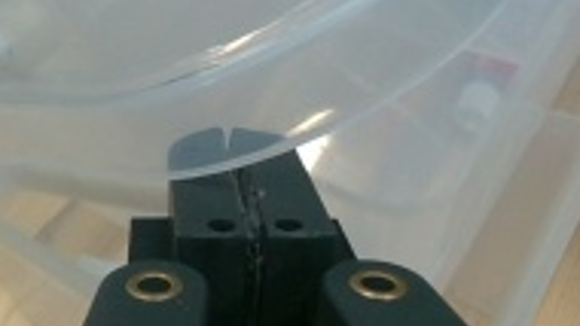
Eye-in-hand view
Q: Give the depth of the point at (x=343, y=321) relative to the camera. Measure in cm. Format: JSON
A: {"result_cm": 7.3}
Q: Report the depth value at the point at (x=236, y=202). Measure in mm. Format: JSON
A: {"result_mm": 97}
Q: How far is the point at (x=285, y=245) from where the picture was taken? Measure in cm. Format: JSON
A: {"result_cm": 8.6}
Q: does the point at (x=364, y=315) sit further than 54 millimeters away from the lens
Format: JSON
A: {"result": true}
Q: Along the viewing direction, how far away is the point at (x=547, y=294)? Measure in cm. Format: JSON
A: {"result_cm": 25.2}
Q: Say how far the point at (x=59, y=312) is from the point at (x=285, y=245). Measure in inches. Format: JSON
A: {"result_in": 7.0}
